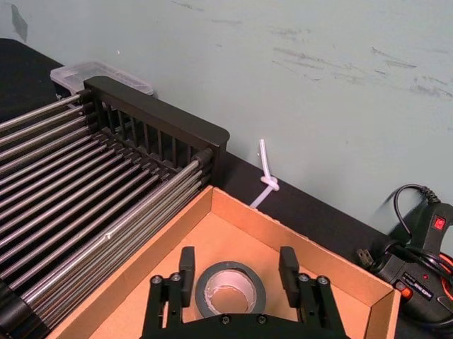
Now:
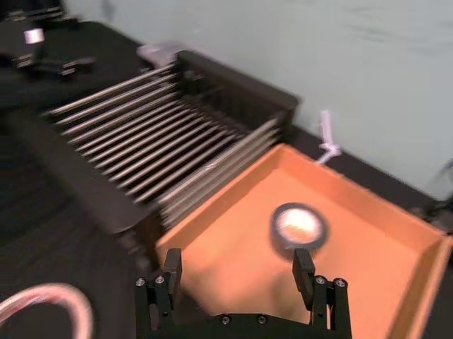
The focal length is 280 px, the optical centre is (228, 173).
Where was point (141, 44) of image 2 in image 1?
[58, 65]
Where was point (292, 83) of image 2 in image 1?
[224, 111]
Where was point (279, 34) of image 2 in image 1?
[204, 58]
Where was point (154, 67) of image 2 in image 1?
[70, 93]
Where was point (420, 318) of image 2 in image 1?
out of view
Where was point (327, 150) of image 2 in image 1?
[266, 184]
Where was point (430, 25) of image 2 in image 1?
[358, 52]
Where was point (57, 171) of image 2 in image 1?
out of view
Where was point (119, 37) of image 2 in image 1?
[34, 56]
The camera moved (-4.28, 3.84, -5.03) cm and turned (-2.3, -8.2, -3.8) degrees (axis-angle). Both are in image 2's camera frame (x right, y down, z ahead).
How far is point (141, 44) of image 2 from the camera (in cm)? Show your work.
Same point in image 1: (58, 65)
Lens distortion: small
Without the rotation = (58, 65) rotated by (2.3, 8.2, 3.8) degrees = (114, 51)
Shift in x = 114 - 141 = -27 px
Pixels from centre = 114 - 228 = -114 px
Depth = (focal length * move right - pixels from centre * move ahead) / shift = (280 * (-4.28) - (-114) * (-5.03)) / (-27) = (-1198.4 - 573.42) / (-27) = -1771.82 / (-27) = 65.6 cm
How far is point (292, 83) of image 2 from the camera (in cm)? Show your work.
Same point in image 1: (224, 111)
Lens distortion: small
Without the rotation = (224, 111) rotated by (2.3, 8.2, 3.8) degrees = (269, 100)
Shift in x = 269 - 292 = -23 px
Pixels from centre = 269 - 228 = 41 px
Depth = (focal length * move right - pixels from centre * move ahead) / shift = (280 * (-4.28) - 41 * (-5.03)) / (-23) = (-1198.4 - (-206.23)) / (-23) = -992.17 / (-23) = 43.1 cm
